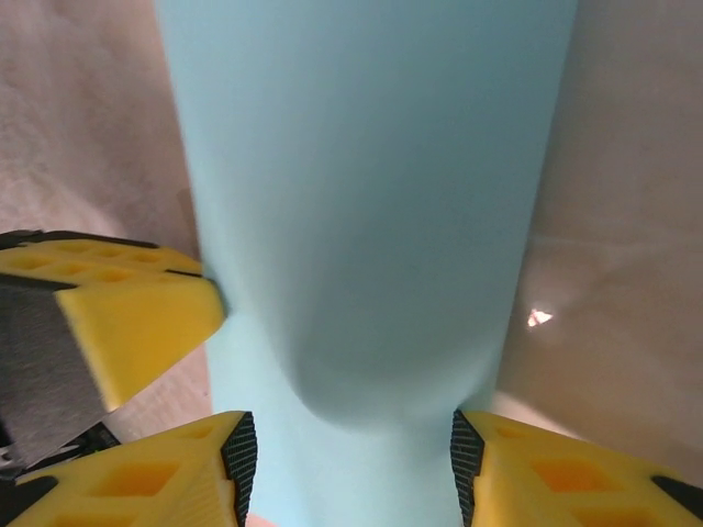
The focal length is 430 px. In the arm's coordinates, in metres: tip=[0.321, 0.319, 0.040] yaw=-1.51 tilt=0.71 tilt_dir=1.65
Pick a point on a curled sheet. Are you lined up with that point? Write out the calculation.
Curled sheet: at (374, 198)
Spot straight below the gripper: (416, 373)
Offset right in the picture: about -0.015 m
Offset up in the picture: about 0.043 m
Picture right, in the arm's axes = (cos(yaw), sin(yaw)) = (cos(-1.51), sin(-1.51)) = (0.061, -0.998)
Picture up, in the arm's axes = (-sin(yaw), cos(yaw)) = (0.998, 0.061)
Move = offset right * picture right + offset up * picture up = -0.015 * (0.061, -0.998) + 0.043 * (0.998, 0.061) = (0.042, 0.018) m
New position = tip + move = (0.321, 0.319) + (0.042, 0.018) = (0.363, 0.337) m
Distance to move = sqrt(0.042^2 + 0.018^2) = 0.046 m
Lined up (within 0.02 m)? 0.046 >= 0.02, so no
